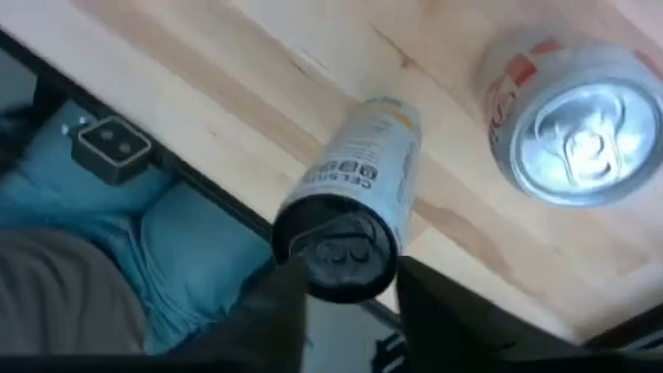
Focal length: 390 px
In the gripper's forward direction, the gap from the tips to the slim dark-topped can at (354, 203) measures 41 millimetres.
